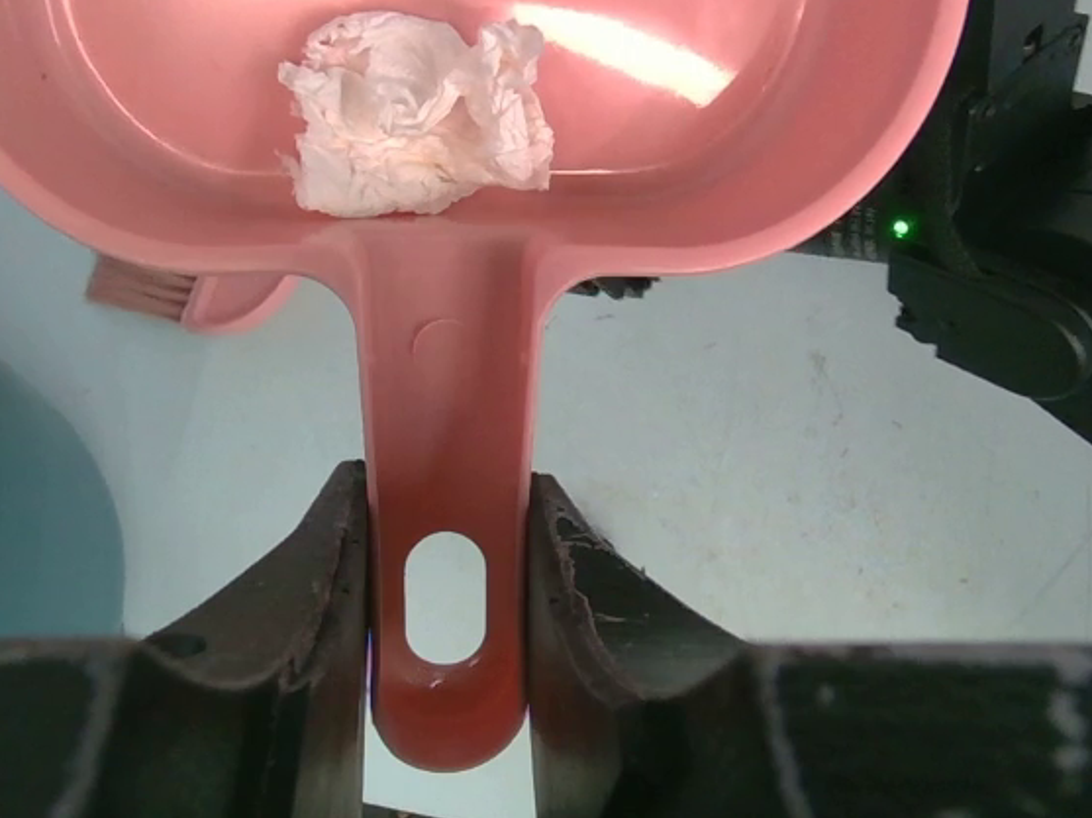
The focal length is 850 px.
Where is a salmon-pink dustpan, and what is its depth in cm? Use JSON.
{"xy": [420, 0], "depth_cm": 13.4}
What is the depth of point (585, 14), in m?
0.136
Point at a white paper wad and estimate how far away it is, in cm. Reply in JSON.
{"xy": [420, 87], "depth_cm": 12.6}
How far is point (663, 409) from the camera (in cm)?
44.5
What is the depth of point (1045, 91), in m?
0.224
